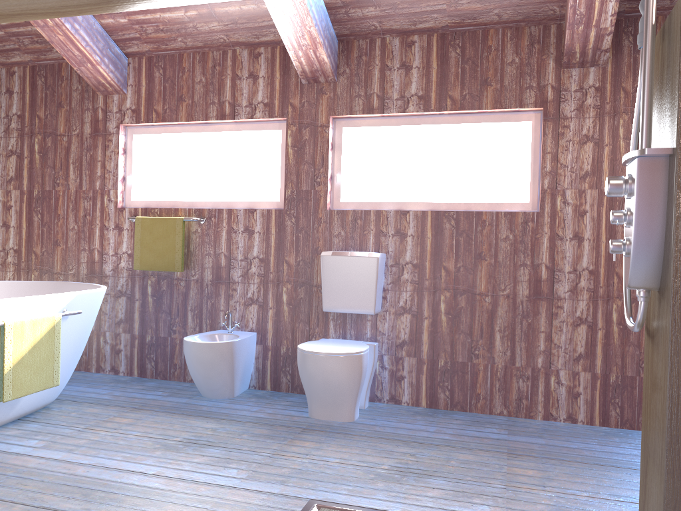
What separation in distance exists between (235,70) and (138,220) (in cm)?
118

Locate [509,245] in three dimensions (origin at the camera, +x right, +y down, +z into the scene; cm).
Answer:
(96, -6, 335)

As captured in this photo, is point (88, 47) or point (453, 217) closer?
point (453, 217)

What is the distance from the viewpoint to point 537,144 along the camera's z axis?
3364 mm

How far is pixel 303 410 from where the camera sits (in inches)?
132

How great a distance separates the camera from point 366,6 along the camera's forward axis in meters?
3.36

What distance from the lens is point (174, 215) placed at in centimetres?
399

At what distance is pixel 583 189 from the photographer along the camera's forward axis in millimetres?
3233

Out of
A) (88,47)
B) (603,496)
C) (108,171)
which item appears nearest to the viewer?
(603,496)

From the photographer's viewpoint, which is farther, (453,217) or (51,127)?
(51,127)

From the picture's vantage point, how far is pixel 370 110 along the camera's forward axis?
359cm

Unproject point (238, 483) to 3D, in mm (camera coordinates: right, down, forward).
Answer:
(-396, 883, 2288)

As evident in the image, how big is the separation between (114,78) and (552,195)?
2.92 m

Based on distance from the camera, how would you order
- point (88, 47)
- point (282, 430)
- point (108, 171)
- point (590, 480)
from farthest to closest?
point (108, 171) → point (88, 47) → point (282, 430) → point (590, 480)

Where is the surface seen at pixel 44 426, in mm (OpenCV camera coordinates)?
(-1465, 845, 2923)

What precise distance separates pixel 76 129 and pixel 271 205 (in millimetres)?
1605

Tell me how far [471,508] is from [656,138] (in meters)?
1.42

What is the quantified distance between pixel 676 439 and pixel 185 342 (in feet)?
8.89

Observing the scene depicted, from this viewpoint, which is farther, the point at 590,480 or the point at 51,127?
the point at 51,127

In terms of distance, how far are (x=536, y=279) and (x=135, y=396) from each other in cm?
244

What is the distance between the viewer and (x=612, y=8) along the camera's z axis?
285 centimetres

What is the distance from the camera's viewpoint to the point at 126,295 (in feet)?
13.5

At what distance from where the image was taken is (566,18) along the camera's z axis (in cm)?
304
